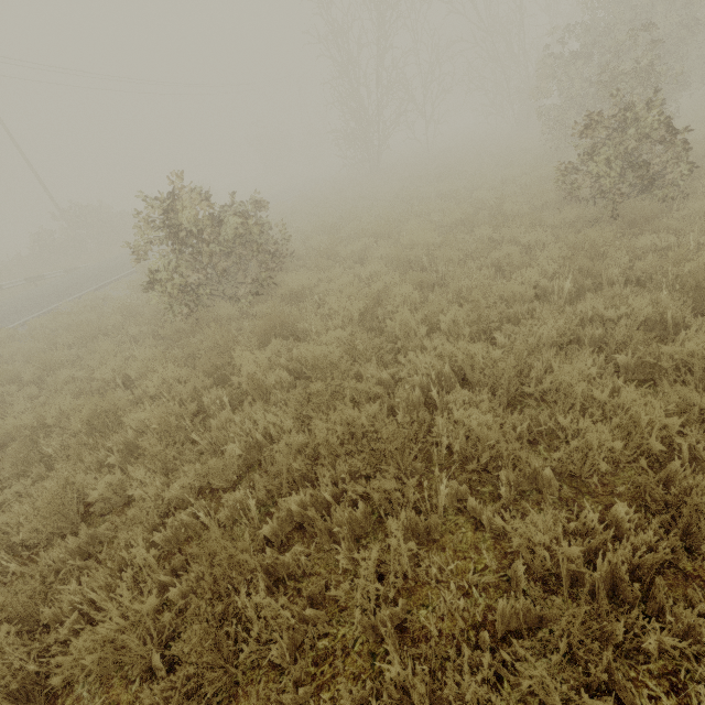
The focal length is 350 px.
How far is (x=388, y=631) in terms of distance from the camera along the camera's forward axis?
2.19 metres

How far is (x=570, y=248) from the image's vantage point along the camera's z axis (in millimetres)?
5910

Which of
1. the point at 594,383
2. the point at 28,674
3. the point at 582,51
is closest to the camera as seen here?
the point at 28,674

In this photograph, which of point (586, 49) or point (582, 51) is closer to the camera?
point (582, 51)

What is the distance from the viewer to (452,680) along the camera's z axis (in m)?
1.82

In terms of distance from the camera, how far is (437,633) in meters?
2.27

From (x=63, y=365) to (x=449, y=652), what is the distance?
8.39m

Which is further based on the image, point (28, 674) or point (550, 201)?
point (550, 201)

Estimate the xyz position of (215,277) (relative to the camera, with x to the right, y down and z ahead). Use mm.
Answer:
(-3699, -2035, 9508)

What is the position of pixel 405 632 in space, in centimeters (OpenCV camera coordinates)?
(36, 187, 236)

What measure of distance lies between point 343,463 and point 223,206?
26.1 ft

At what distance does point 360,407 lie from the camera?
13.0 ft

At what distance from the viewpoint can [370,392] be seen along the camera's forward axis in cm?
403

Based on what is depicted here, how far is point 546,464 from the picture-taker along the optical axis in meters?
2.88

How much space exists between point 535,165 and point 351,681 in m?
14.1

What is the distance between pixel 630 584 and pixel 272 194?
3348cm

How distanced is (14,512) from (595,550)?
5.77 meters

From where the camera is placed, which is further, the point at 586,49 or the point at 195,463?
the point at 586,49

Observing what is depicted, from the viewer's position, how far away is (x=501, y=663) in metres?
2.11

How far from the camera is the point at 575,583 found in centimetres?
234

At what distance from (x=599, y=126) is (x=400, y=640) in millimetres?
8460

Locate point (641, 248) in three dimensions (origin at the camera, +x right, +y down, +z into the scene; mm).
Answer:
(4678, -1684, 5703)

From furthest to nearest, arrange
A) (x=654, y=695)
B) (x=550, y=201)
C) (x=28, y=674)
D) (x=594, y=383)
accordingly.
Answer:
(x=550, y=201) → (x=594, y=383) → (x=28, y=674) → (x=654, y=695)
